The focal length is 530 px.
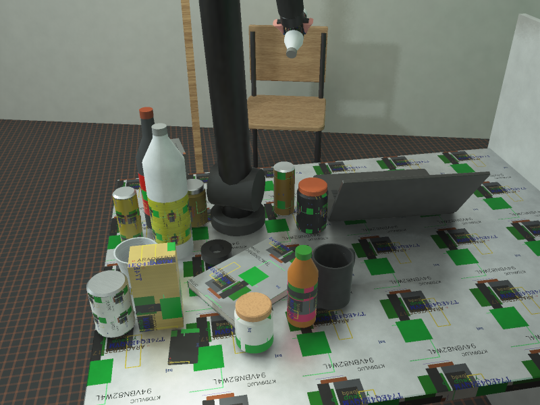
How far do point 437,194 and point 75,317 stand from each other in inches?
62.75

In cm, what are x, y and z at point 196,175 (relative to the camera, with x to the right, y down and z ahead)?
(-21.4, -7.9, 154.6)

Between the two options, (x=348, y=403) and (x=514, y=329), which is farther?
(x=514, y=329)

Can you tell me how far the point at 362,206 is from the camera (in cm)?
127.4

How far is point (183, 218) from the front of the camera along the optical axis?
46.03 inches

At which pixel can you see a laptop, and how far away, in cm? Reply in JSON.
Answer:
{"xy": [397, 193], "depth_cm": 122.1}

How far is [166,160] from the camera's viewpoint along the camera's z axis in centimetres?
108.7

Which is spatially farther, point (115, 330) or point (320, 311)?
point (320, 311)

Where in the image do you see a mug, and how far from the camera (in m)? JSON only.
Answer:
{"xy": [333, 279], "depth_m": 1.028}

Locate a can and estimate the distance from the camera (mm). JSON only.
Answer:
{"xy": [111, 303], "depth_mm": 963}

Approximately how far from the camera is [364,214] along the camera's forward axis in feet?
4.33

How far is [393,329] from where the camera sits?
1.03 meters

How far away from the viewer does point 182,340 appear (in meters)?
1.00

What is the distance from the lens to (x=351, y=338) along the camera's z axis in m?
1.01

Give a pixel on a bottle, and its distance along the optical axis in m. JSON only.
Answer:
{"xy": [167, 192], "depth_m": 1.116}

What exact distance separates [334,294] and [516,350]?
1.134ft

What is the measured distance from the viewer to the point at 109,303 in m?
0.96

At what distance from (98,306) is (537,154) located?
1.19 meters

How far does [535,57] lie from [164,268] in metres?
1.13

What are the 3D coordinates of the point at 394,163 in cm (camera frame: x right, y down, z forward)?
(37.3, -11.6, 159.8)
